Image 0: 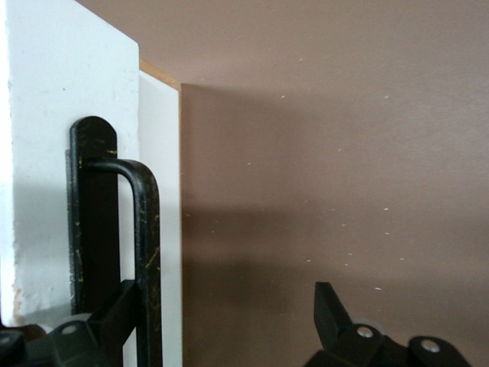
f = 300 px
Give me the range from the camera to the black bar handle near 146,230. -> About 5.4 inches
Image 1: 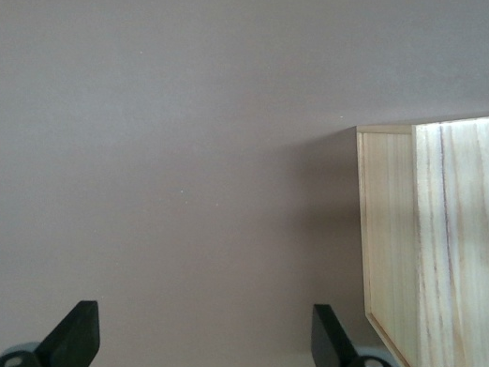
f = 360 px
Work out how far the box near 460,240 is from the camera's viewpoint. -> About 17.0 inches
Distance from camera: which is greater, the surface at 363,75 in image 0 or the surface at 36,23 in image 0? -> The surface at 363,75 in image 0
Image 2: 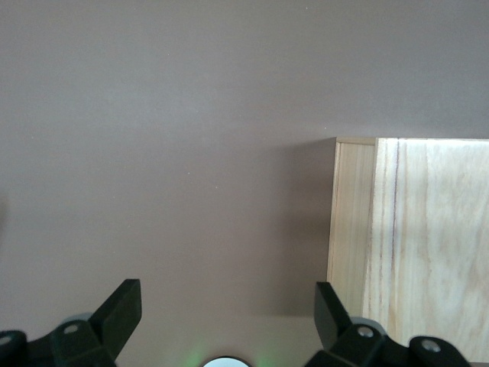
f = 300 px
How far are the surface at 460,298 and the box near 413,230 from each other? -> About 5.3 inches
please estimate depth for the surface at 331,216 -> About 25.3 inches
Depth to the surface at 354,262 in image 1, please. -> About 25.9 inches
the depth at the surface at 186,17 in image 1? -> About 23.5 inches
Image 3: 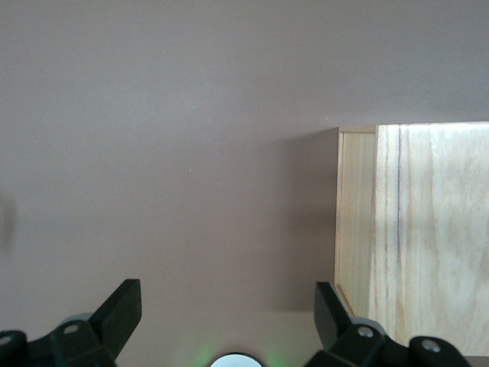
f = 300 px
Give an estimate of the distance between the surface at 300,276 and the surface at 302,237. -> About 3.6 inches
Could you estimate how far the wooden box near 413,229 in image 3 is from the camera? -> About 16.1 inches
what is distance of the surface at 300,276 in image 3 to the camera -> About 25.9 inches
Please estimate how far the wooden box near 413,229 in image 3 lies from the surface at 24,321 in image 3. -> About 34.5 inches
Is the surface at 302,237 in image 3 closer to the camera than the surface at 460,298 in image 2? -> No
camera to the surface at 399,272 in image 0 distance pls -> About 9.9 inches
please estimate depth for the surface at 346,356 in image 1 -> About 4.5 inches
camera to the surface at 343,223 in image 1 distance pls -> About 25.5 inches
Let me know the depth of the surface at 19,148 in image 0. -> About 4.8 inches
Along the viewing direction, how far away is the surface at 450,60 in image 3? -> About 22.2 inches
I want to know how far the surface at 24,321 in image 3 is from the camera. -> About 28.3 inches
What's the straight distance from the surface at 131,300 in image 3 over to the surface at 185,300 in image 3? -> About 23.4 inches
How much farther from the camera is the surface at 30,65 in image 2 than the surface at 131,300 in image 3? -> 18.5 inches
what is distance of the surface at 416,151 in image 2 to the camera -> About 16.0 inches
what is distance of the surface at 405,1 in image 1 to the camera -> About 23.6 inches
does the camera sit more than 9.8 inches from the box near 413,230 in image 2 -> Yes
